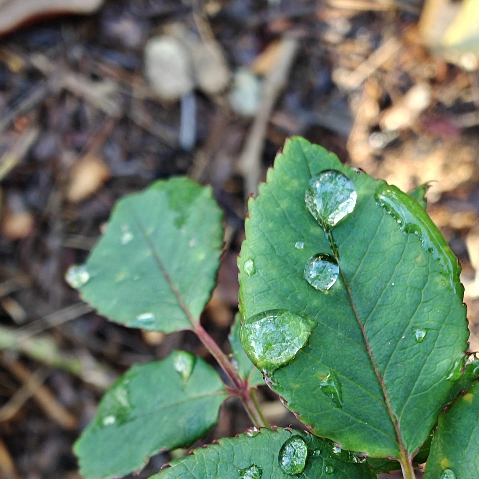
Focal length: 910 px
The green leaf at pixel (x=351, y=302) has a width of 3 cm.
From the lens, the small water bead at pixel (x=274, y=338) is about 11 cm away.
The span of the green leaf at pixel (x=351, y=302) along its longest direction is 4 cm.
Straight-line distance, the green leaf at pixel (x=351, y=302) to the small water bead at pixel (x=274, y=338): 1 cm.
